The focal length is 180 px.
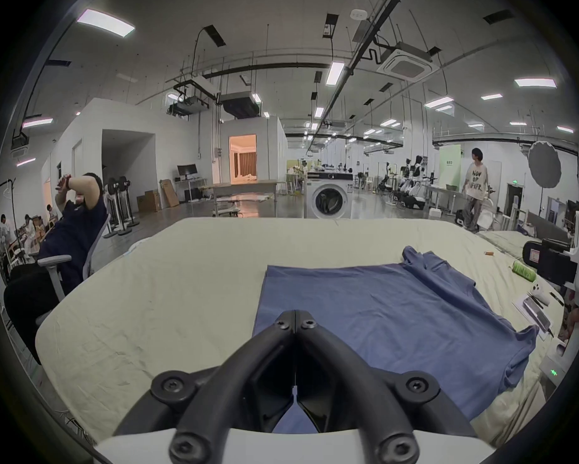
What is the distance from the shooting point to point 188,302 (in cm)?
36.0

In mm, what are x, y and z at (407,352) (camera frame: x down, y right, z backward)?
(224, 218, -231)

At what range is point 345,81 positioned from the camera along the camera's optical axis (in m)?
3.73

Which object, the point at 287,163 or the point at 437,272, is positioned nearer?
the point at 437,272

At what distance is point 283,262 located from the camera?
0.56 metres

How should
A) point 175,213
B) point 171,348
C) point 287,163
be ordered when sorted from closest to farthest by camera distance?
point 171,348, point 175,213, point 287,163

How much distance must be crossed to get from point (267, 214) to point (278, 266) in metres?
3.23

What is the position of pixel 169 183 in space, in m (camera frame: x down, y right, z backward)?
(-1.548, -3.797, -4.672)

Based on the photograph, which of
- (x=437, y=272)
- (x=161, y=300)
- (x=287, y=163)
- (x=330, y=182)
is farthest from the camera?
(x=287, y=163)

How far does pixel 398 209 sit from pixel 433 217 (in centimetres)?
102.8

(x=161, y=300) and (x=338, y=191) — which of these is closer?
(x=161, y=300)

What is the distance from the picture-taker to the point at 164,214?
3874 millimetres

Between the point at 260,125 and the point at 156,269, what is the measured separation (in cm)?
719.9

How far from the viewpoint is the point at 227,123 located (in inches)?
241.51

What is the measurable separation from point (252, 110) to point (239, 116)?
72.4 cm

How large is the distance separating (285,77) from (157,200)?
7.06 meters

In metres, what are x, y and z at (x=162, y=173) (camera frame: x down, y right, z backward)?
(-1.793, -3.900, -4.380)

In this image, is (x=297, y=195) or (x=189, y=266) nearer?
(x=189, y=266)

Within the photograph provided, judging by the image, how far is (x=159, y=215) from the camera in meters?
3.87

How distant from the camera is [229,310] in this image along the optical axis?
0.35m

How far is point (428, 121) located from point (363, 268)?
841.7 cm

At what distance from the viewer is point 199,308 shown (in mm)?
350

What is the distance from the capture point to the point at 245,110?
17.390 ft
